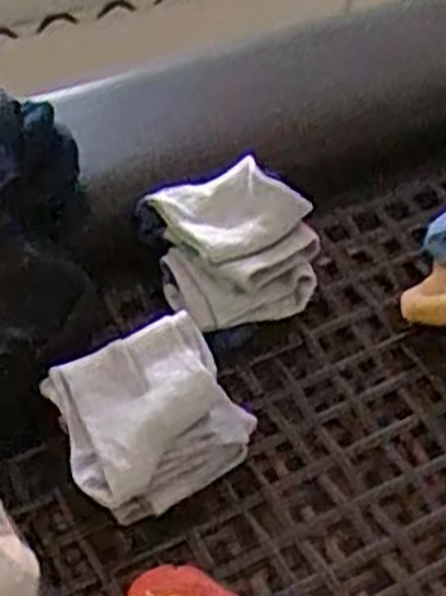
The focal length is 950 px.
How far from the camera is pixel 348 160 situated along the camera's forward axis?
2.439ft

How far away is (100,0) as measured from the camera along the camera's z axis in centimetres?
135.1

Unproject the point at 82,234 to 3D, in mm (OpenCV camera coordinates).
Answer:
(-95, -42, 652)

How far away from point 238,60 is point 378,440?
0.295 meters

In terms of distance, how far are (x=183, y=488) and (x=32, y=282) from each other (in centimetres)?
18.7

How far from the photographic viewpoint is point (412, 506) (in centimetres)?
57.9

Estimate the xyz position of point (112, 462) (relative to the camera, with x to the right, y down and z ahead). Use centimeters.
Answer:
(-5.9, 8.8, 50.6)

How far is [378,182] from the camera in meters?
0.745

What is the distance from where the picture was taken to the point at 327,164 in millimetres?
735

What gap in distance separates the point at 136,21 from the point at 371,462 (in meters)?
0.984

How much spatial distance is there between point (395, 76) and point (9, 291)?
0.353m

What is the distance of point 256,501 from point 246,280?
5.57 inches

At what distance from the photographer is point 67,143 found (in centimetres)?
63.5

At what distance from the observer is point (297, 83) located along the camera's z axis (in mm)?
741

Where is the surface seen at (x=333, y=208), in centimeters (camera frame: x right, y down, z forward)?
(8.4, -6.7, 72.7)

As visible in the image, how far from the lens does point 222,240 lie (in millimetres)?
619

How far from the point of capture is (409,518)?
573mm
